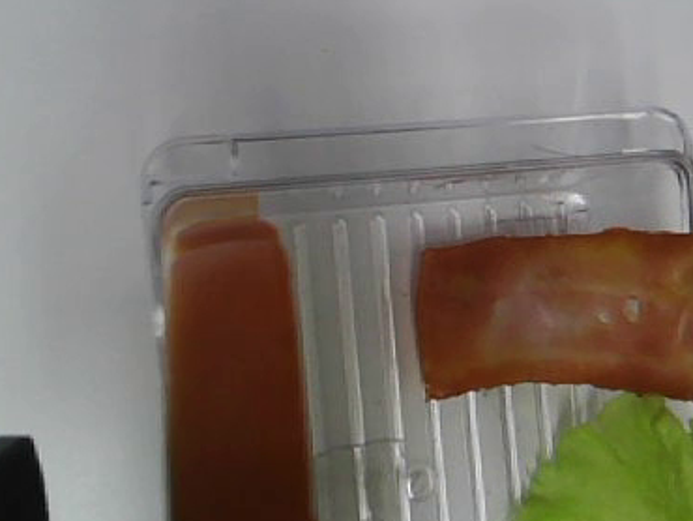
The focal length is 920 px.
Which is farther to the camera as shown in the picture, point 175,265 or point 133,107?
point 133,107

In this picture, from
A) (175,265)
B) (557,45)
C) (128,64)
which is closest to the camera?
(175,265)

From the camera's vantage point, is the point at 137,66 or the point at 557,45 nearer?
the point at 137,66

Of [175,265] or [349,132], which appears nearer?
[175,265]

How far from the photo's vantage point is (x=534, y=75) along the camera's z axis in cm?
26.9

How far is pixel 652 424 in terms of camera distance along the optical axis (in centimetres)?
23.4

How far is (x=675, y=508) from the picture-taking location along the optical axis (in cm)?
23.4

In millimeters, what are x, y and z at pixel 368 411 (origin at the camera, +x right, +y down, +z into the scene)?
(6, 42, 260)

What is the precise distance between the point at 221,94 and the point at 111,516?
0.380ft

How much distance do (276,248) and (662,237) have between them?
0.13 metres

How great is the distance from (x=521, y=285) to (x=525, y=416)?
40mm

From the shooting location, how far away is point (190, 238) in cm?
13.7

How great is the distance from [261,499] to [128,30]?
0.539ft

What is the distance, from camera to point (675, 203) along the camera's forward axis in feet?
0.91

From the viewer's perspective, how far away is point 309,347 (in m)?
0.26

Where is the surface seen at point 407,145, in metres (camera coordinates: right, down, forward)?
(0.017, -0.033, 0.263)

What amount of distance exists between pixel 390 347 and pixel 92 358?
80 millimetres

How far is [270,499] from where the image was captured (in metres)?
0.12

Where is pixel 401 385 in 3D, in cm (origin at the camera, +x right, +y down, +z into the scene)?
(1.6, 3.5, 26.1)

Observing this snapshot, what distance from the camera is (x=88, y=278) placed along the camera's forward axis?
0.25 meters

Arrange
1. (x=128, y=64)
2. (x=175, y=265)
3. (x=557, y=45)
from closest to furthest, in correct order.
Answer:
(x=175, y=265) < (x=128, y=64) < (x=557, y=45)

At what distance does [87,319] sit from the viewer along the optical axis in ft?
0.81

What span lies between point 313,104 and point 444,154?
40mm
